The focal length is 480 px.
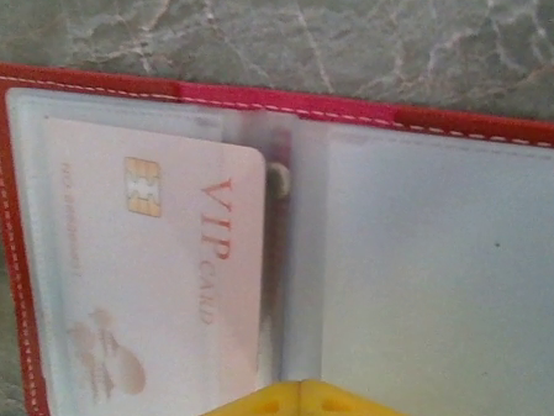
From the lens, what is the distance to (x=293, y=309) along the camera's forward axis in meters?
0.098

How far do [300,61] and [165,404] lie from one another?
0.294 feet

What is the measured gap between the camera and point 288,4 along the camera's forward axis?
0.084 m

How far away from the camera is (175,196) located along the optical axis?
0.102 m

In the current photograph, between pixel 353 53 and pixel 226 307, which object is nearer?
pixel 353 53

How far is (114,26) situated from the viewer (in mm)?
103

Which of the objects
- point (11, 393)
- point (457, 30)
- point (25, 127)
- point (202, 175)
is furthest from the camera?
point (11, 393)

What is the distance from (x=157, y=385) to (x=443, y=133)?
0.092 m

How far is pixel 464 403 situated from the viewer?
0.284ft

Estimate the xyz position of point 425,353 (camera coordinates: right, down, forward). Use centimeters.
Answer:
(2.7, 2.7, 8.7)

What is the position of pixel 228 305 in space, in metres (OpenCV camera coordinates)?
(-0.010, 0.021, 0.103)

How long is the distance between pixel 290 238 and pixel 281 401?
0.030m

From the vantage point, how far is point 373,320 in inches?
3.55

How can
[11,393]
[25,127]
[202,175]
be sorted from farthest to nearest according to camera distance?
1. [11,393]
2. [25,127]
3. [202,175]

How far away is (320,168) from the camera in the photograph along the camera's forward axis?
0.287 feet

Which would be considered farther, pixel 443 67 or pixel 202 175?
pixel 202 175

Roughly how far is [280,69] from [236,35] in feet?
0.036

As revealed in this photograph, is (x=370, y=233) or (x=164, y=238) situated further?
(x=164, y=238)

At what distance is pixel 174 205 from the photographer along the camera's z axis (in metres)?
0.103

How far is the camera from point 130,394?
5.03 inches

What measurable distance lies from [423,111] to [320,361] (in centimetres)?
5.4

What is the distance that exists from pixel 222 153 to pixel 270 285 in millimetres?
28

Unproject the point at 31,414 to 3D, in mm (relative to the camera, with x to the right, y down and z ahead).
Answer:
(-81, 68, 160)
